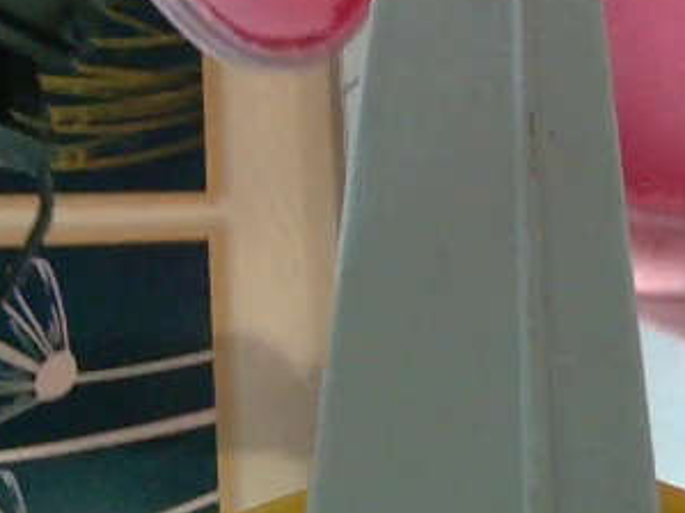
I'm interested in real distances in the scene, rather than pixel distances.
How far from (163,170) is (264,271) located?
0.132 m

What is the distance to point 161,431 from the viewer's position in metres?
0.843

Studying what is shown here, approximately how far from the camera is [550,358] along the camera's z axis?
71 millimetres

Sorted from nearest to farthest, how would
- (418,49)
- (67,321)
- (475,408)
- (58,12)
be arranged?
(475,408), (418,49), (58,12), (67,321)

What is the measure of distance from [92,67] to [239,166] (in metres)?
0.158

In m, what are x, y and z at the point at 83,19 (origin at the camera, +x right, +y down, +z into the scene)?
(-0.067, -0.062, 0.243)

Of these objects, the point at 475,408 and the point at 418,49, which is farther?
the point at 418,49

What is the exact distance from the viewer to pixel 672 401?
0.395 metres

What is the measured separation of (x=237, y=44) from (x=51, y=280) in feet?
2.020

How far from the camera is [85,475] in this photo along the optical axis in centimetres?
82.1

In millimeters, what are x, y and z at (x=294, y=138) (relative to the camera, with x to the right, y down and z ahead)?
(-45, -116, 891)

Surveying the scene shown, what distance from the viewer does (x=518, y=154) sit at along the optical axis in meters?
0.082

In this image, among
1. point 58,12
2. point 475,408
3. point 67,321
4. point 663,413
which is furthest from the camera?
point 67,321

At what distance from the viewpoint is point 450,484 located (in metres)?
0.067

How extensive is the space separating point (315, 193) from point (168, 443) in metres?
0.265

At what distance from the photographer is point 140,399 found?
0.840 metres

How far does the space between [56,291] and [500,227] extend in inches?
31.20

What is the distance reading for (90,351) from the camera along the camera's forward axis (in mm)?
830

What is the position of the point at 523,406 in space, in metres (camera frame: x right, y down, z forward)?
(0.014, 0.012, 0.069)

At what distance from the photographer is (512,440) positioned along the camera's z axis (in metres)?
0.068

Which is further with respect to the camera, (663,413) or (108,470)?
(108,470)

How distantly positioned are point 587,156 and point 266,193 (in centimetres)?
80.7

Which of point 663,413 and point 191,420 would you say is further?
point 191,420
